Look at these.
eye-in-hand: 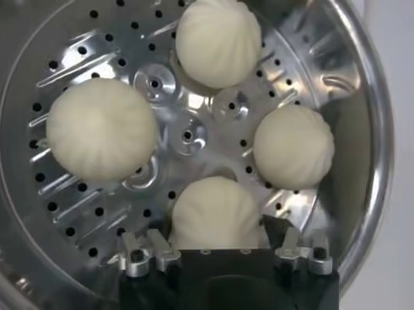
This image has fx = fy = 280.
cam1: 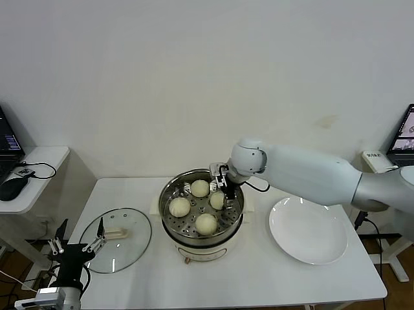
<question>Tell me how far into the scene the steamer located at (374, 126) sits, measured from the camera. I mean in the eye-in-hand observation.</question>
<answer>about 23.7 cm</answer>
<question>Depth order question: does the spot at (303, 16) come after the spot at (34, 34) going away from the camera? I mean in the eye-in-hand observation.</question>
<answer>yes</answer>
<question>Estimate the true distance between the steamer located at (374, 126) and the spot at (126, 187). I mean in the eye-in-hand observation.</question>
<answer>about 21.5 cm</answer>
